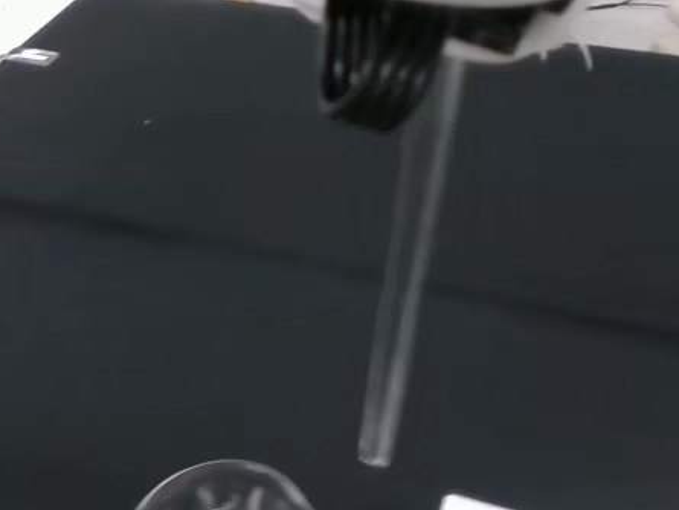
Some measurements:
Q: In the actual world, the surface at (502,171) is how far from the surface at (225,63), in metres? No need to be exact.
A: 0.27 m.
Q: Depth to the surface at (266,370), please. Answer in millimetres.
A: 532 mm.
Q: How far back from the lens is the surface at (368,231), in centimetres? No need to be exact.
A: 62 cm.
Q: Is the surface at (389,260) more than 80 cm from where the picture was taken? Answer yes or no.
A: No.
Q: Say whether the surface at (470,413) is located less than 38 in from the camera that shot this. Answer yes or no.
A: Yes.
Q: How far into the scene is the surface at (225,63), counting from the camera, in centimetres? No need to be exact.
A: 80 cm.
